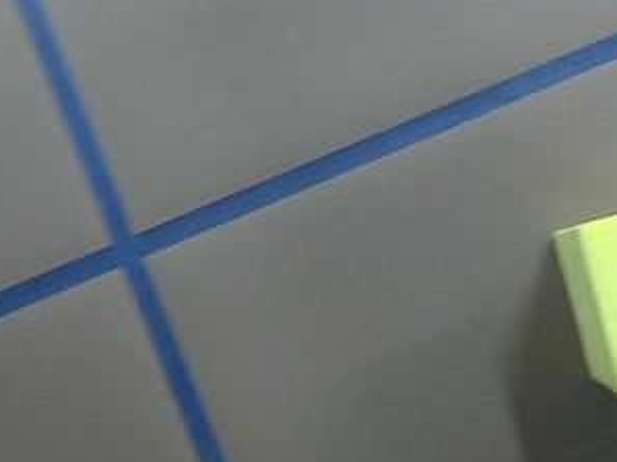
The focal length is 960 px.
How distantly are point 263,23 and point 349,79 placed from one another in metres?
0.043

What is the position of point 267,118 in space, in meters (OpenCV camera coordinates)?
(-0.017, -0.047, 0.402)

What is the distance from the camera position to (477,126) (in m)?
0.393

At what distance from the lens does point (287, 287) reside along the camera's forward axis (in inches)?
15.70

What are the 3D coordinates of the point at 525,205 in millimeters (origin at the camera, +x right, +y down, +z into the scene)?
(89, -11, 390)

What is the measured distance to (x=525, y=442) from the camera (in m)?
0.386

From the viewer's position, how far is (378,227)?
15.57 inches

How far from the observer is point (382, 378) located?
0.394 m

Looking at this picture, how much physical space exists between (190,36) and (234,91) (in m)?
0.030

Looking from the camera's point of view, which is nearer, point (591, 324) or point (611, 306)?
point (611, 306)

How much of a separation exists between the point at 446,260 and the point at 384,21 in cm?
10.3

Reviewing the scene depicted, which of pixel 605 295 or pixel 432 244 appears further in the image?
pixel 432 244

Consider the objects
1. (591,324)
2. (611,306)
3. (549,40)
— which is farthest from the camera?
(549,40)

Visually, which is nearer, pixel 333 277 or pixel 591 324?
pixel 591 324

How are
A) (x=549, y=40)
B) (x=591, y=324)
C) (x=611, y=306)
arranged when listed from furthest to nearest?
1. (x=549, y=40)
2. (x=591, y=324)
3. (x=611, y=306)

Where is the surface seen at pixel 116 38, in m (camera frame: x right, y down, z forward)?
(-0.079, -0.080, 0.409)

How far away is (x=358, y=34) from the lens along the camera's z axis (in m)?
0.399

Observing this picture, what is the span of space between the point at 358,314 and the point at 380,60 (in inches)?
4.16

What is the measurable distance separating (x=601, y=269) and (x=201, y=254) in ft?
0.540

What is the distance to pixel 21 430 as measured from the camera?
16.09 inches

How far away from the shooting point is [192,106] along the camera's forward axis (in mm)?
405

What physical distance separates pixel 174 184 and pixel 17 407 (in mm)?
111

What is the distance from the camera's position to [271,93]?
0.402 m
